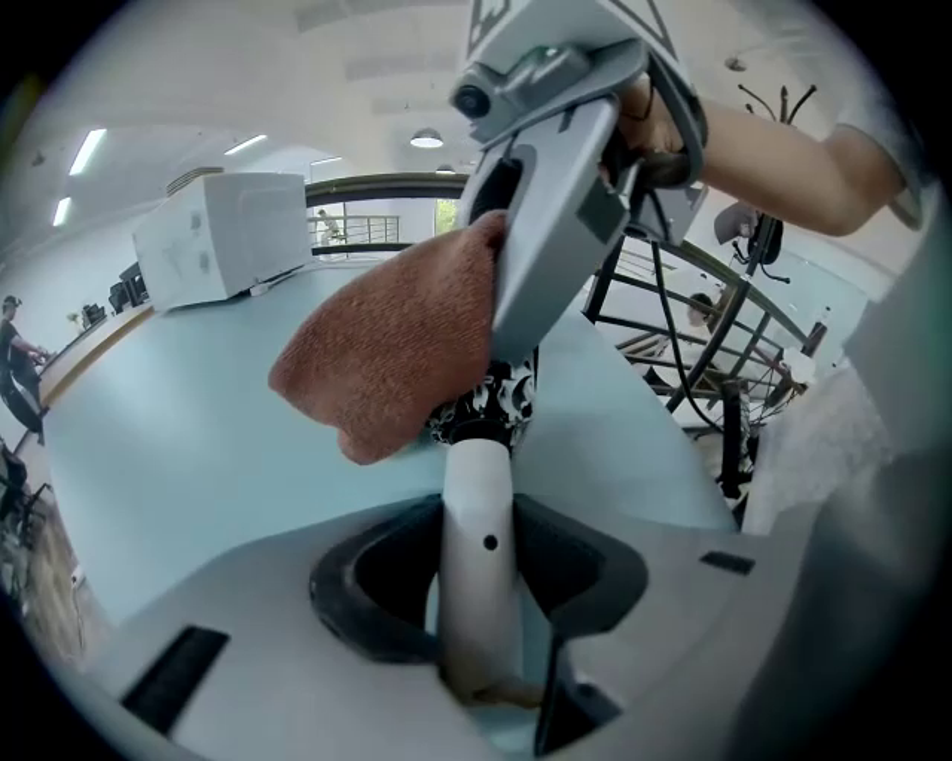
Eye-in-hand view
(1) Could you tell me the width of the rust-orange cloth?
[1] 29 mm
[2] 60 mm
Solution: [2] 60 mm
(2) depth from camera for the rust-orange cloth
[1] 8 mm
[2] 35 mm
[3] 76 mm
[4] 16 mm
Solution: [3] 76 mm
